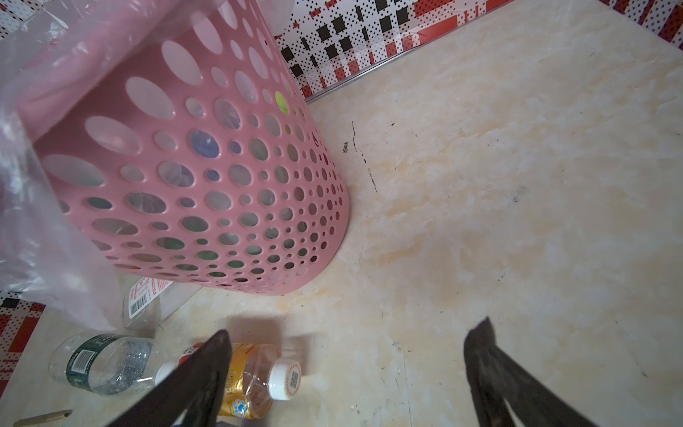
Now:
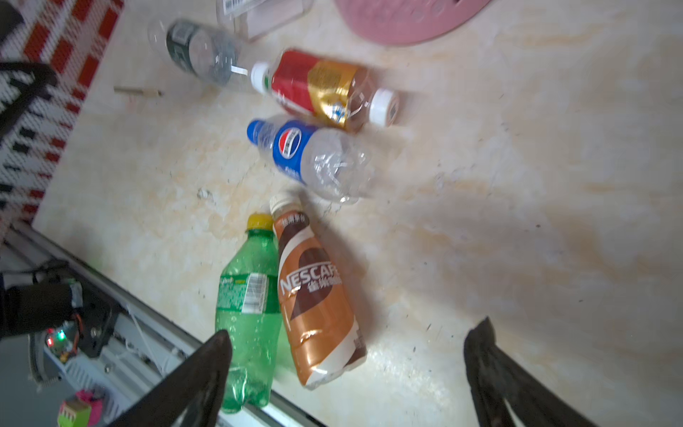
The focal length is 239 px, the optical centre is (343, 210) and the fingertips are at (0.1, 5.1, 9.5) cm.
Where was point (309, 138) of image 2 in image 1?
out of view
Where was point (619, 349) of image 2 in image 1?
out of view
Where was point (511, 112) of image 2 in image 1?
[396, 330]
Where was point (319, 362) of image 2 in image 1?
out of view
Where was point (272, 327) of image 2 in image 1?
out of view
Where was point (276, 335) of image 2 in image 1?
out of view
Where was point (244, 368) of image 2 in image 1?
out of view
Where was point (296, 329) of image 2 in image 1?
out of view
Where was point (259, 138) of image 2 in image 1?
out of view
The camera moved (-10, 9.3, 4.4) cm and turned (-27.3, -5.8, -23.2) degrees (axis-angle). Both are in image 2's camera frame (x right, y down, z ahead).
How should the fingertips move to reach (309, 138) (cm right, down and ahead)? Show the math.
In image 1: out of view, so can't triangulate
Depth by eye ≈ 21.5 cm
Right of the camera ≈ -3.0 cm
Down from the camera ≈ -6.1 cm
From the fingertips = (right, down, depth) - fingertips = (-3.0, -6.1, 21.5) - (0.1, 5.1, 9.5) = (-3.1, -11.2, 12.0) cm
Between the fingers? no
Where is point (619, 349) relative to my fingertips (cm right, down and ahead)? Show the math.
In image 1: out of view, so can't triangulate
Depth by eye ≈ 16.8 cm
Right of the camera ≈ 19.4 cm
Down from the camera ≈ 9.1 cm
From the fingertips = (right, down, depth) - fingertips = (19.4, 9.1, 16.8) - (0.1, 5.1, 9.5) = (19.3, 4.0, 7.3) cm
Between the fingers? no
